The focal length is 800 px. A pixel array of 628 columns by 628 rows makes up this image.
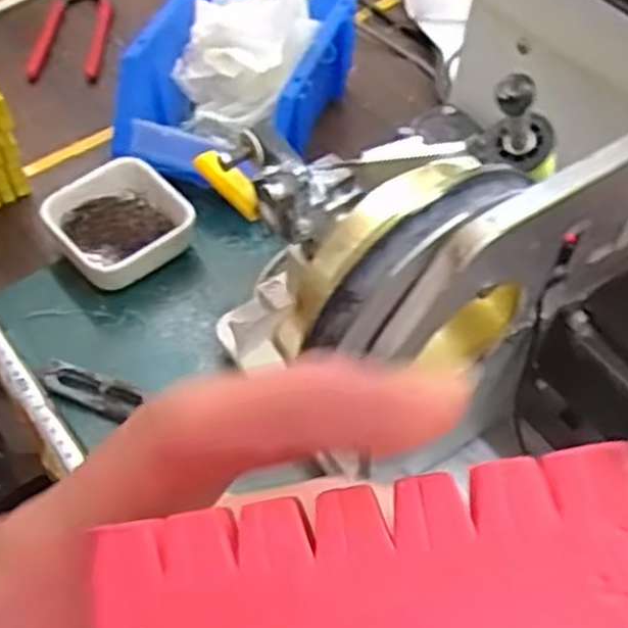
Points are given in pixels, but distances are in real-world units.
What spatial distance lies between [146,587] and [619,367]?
0.30 m

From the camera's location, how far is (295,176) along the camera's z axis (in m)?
0.39

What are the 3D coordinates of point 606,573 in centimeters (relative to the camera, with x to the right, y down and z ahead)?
(3.9, 3.4, 10.5)

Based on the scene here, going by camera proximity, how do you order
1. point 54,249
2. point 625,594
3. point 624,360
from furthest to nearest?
point 54,249
point 624,360
point 625,594

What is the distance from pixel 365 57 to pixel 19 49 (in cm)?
28.1

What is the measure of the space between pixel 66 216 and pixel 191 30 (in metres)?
0.16

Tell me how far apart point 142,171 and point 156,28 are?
0.10 meters

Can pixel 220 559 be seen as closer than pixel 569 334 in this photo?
Yes

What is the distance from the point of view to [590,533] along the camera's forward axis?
10.7 cm

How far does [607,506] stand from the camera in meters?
0.11

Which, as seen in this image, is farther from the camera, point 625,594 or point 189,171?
point 189,171

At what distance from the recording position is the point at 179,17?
59.1 centimetres

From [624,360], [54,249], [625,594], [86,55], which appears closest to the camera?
[625,594]

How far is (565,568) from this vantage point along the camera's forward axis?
105 mm

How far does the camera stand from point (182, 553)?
0.11 m

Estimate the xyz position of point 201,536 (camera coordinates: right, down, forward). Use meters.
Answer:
(-0.016, 0.033, 0.113)

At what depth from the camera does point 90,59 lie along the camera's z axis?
671 mm

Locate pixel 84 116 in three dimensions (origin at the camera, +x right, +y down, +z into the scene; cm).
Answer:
(-17.9, -15.0, 63.4)

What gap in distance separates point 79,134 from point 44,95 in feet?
0.15

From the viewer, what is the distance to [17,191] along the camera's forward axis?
0.57m

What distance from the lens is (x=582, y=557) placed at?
106mm
